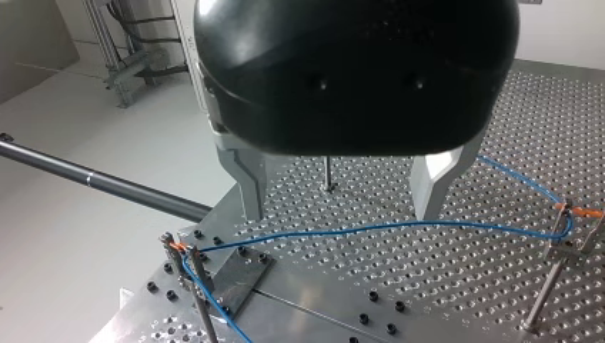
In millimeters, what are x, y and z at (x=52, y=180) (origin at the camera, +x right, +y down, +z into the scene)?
(-1075, -2, 1843)

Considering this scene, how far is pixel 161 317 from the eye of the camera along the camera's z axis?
0.480m

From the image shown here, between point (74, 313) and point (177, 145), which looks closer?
point (74, 313)

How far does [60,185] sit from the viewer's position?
5.963 ft

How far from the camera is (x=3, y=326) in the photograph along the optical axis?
131.1 cm

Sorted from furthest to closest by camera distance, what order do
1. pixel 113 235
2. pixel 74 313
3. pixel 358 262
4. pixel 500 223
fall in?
1. pixel 113 235
2. pixel 74 313
3. pixel 500 223
4. pixel 358 262

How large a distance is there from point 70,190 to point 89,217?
21.4cm

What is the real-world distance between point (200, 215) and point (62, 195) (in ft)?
4.589

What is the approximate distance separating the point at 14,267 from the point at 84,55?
163.2cm

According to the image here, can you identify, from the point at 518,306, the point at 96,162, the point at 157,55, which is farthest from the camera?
the point at 157,55

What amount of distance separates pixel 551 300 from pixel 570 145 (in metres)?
0.315

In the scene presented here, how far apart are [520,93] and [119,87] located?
192.1cm

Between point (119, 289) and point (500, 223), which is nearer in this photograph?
point (500, 223)

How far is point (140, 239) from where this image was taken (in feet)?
5.124

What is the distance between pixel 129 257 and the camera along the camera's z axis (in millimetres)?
1501

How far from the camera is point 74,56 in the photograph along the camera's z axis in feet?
8.826

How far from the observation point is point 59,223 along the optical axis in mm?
1646

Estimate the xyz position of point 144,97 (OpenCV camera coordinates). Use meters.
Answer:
(-0.860, -0.443, 2.318)

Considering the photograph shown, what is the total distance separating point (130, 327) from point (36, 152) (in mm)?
483

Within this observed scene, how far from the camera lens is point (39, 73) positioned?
99.23 inches

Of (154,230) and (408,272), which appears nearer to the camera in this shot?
(408,272)

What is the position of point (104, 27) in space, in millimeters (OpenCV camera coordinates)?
(-933, -710, 2019)

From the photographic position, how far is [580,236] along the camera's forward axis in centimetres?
53.5
